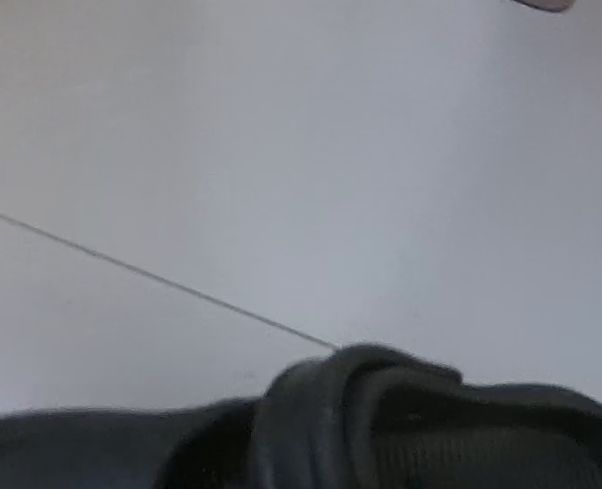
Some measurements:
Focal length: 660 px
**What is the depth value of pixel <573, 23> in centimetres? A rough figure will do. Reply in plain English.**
That's 46 cm.

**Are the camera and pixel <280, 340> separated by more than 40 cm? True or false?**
false

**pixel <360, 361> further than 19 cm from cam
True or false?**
false

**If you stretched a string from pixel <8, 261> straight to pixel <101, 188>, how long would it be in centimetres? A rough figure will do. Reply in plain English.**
Roughly 6 cm.

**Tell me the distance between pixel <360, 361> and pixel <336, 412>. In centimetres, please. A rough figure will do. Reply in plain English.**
Straight line: 2 cm.

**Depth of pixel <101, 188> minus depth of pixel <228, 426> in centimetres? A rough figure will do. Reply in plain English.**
Pixel <101, 188> is farther by 16 cm.

